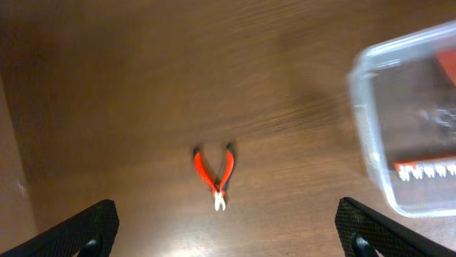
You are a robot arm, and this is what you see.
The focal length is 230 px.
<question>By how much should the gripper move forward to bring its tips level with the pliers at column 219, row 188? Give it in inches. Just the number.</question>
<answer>9.1</answer>
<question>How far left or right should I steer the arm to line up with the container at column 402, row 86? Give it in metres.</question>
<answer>right 0.245</answer>
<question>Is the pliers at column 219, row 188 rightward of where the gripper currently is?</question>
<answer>No.</answer>
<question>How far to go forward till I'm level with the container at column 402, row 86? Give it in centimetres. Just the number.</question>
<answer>24.5</answer>
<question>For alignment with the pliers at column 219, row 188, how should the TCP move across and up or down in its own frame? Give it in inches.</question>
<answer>left 0.6; down 7.3</answer>
